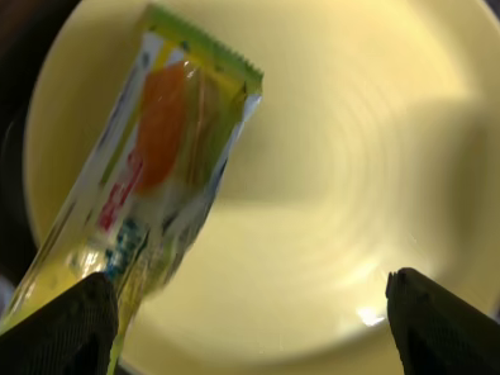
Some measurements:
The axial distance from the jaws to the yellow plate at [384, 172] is 7.2 cm.
